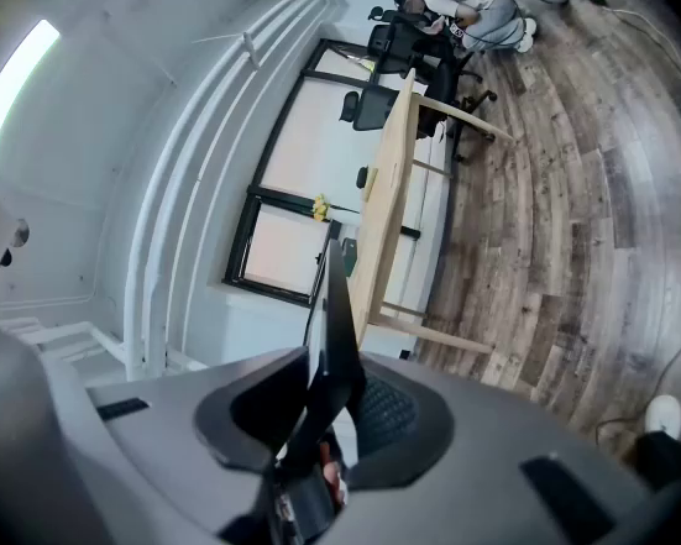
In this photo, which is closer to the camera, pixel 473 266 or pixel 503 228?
pixel 503 228

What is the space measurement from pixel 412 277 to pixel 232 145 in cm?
202.0

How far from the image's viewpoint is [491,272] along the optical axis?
2.986 ft

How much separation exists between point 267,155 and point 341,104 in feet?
3.374

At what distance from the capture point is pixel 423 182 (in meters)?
1.705

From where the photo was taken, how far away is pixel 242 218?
158.7cm

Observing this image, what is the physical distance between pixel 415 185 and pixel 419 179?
0.276 feet

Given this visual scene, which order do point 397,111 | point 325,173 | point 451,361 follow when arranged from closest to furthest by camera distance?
point 397,111 < point 451,361 < point 325,173

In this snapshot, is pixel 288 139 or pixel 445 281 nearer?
pixel 445 281

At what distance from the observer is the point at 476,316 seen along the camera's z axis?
0.958m

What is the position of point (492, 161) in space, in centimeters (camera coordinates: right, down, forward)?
(103.4, -72.8, 94.3)

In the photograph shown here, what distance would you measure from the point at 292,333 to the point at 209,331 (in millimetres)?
734

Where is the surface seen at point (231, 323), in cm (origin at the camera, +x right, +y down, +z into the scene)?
(-87.7, 42.2, 136.9)

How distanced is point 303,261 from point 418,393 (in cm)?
181.9

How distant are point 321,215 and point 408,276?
41.24 inches

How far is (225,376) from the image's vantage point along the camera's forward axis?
2.51 inches

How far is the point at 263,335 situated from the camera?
1.393 metres

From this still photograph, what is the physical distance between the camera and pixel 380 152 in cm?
107.4

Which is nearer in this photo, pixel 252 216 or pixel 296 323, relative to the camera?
pixel 296 323

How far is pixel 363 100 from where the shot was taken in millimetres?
1315

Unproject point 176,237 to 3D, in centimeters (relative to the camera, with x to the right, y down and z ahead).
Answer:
(-118.7, -23.7, 106.7)

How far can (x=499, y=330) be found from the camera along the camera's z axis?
2.551 feet

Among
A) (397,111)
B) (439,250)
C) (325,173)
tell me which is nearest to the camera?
(397,111)
